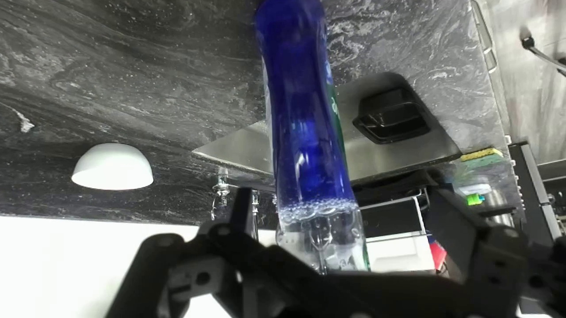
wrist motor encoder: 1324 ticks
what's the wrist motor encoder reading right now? the wrist motor encoder reads 1324 ticks.
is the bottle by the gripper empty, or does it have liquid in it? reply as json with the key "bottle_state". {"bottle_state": "has liquid in it"}
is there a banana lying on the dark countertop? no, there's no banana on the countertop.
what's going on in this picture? a robot gripper is by a clear bottle of blue liquid above a dark marbled kitchen counter with a steel sink, a white rounded dish and some glassware.
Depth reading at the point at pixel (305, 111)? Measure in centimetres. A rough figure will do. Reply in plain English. The distance from the camera to the point at pixel (305, 111) is 22 cm.
